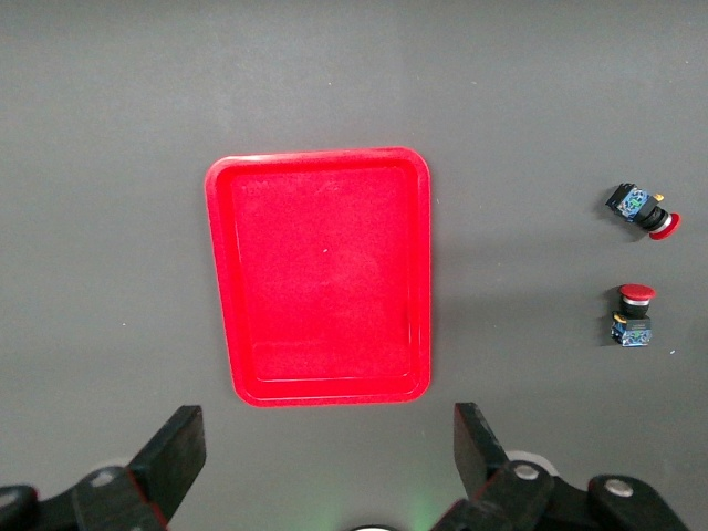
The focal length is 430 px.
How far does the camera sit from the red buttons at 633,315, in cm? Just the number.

54.6

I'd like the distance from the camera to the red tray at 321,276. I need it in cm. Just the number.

55.8

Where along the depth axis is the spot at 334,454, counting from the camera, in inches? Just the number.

25.0

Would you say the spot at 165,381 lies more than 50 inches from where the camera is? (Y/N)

N.

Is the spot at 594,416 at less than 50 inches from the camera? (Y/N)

Y.

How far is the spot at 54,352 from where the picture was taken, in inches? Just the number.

23.4

